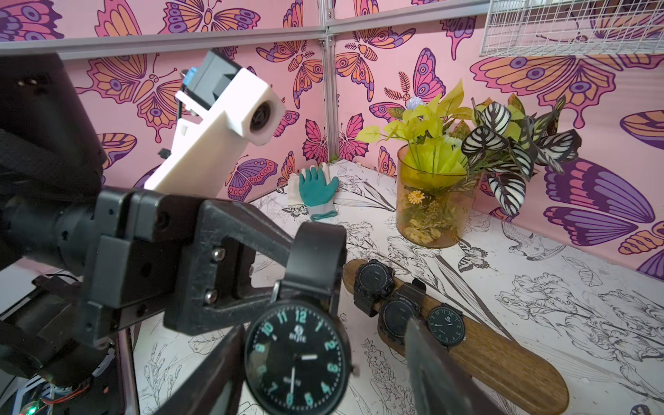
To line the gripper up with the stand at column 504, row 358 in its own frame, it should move 185 mm to the right and 156 mm down.
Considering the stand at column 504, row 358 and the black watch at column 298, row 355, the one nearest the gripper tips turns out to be the black watch.
